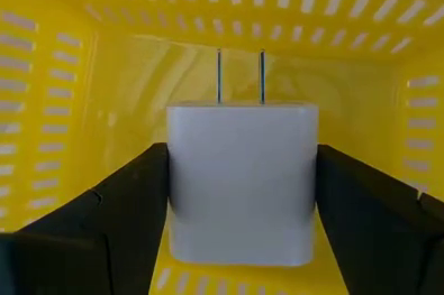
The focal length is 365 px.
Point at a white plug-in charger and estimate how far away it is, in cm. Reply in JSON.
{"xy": [243, 179], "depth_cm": 10.1}
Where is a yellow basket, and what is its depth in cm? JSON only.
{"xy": [37, 126], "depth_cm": 13.1}
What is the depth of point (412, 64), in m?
0.134
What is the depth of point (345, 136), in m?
0.141
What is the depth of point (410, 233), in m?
0.061
